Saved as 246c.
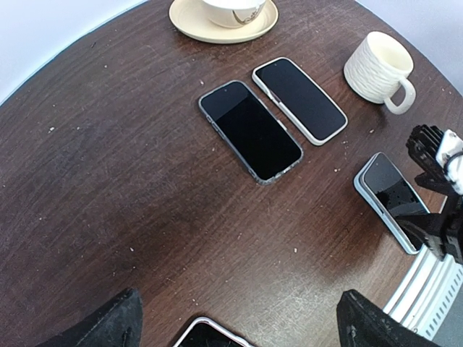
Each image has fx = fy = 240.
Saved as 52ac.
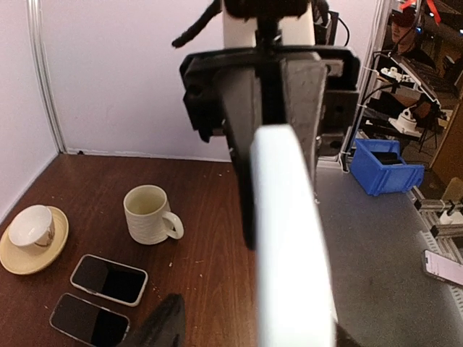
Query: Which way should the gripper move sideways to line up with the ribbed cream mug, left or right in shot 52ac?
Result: left
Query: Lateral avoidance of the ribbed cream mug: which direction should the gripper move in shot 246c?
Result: left
